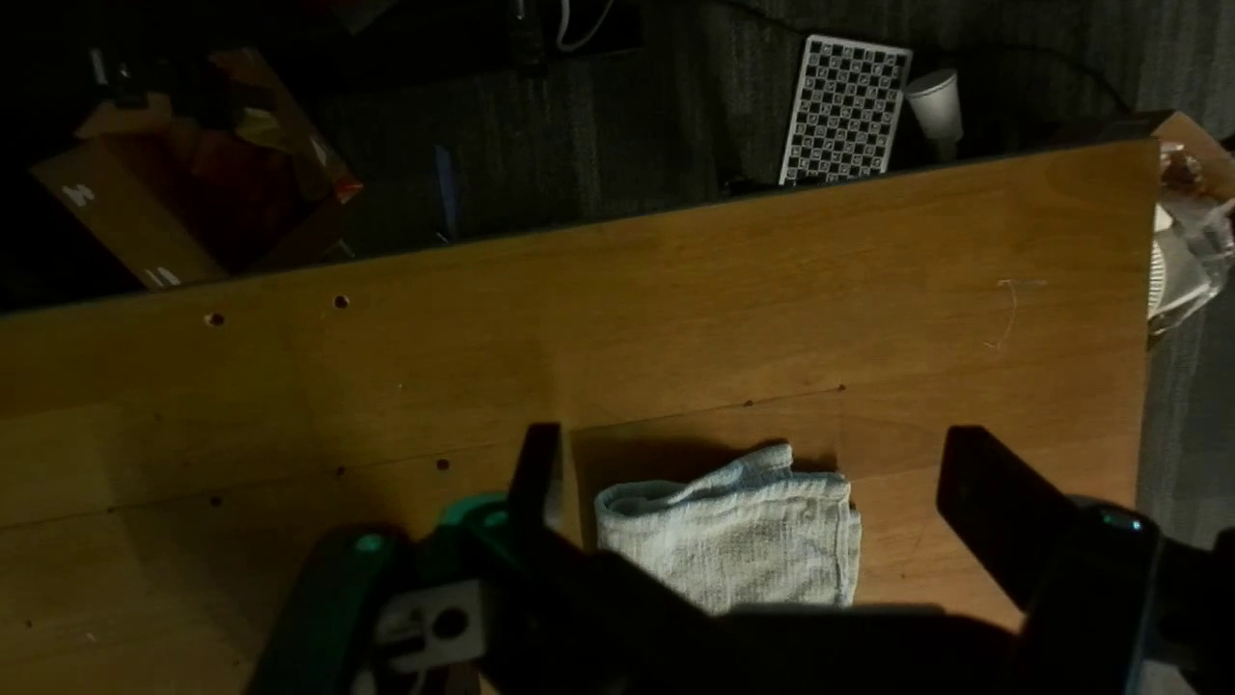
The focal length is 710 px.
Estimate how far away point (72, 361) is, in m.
0.452
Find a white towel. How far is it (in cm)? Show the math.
Position in the image: (744, 537)
Edge pixels: (597, 537), (860, 522)
Apparent size = √((860 - 597)² + (537 - 522)²) = 263 px
True size ≈ 19.6 cm
Distance from the camera = focal length × true size / apparent size = 710 × 19.6 / 263 = 52.9 cm
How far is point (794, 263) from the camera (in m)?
0.470
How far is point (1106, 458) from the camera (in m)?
0.543
